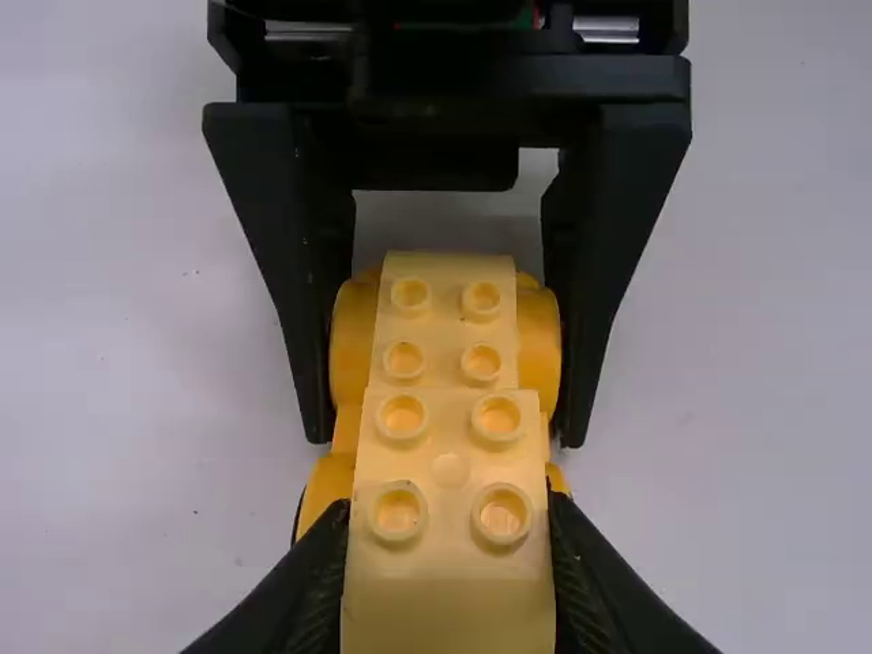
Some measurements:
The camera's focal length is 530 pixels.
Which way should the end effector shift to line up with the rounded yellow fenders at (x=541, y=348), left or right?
right
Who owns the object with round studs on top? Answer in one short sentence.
I can't tell from the photo who owns it.
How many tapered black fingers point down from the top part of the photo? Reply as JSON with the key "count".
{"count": 2}
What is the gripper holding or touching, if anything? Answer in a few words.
A yellow studded toy
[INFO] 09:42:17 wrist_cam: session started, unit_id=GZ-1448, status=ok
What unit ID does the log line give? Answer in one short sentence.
The unit ID in the log line is GZ-1448.
